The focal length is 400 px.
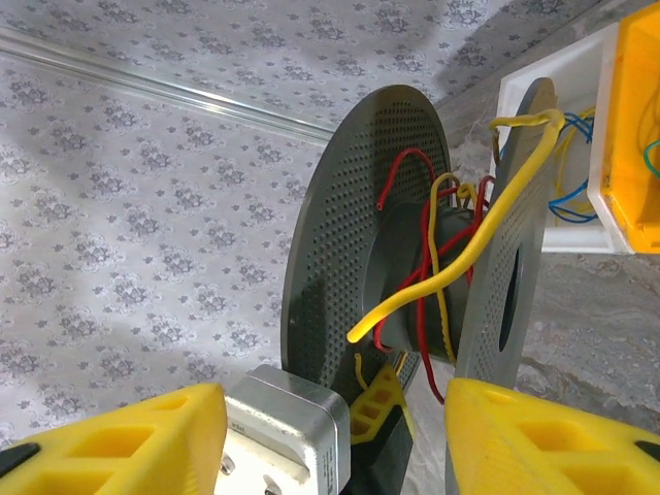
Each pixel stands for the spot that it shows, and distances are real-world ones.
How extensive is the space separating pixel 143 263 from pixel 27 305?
0.170 metres

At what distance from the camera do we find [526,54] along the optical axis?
0.510m

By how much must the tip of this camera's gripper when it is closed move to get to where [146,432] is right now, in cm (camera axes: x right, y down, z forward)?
(-3.4, -0.3, -2.2)

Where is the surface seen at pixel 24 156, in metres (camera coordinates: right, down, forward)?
(-0.472, -0.141, 0.612)

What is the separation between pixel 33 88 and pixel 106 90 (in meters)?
0.102

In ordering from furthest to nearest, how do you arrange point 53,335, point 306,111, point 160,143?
point 306,111, point 160,143, point 53,335

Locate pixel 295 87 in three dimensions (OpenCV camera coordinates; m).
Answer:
(-0.061, -0.272, 0.679)

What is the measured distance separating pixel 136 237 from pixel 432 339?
23.54 inches

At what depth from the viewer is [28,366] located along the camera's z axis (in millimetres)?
586

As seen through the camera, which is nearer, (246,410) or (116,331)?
(246,410)

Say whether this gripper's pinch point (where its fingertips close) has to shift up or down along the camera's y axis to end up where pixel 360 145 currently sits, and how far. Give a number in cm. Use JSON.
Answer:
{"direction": "up", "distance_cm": 8.1}

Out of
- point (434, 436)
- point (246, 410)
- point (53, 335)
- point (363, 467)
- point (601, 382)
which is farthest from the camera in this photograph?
point (53, 335)

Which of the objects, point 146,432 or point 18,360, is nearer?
point 146,432

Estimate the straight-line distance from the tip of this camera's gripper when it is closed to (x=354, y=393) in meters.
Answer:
0.120

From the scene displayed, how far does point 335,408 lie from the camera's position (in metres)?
0.134

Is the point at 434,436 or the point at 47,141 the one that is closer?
the point at 434,436

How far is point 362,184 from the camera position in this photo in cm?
18.5

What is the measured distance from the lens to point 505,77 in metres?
0.421

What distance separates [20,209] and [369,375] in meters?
0.638

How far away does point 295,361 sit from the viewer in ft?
0.538

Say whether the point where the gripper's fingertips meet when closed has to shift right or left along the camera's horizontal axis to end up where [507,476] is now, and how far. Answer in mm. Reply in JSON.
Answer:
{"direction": "right", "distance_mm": 26}

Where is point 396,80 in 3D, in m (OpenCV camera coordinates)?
(0.102, -0.263, 0.632)

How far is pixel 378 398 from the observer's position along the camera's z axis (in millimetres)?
209

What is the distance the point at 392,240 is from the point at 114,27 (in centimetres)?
59.6

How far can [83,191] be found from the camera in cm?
63.9

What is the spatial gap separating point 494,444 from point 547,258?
42.3 centimetres

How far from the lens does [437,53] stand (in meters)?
0.555
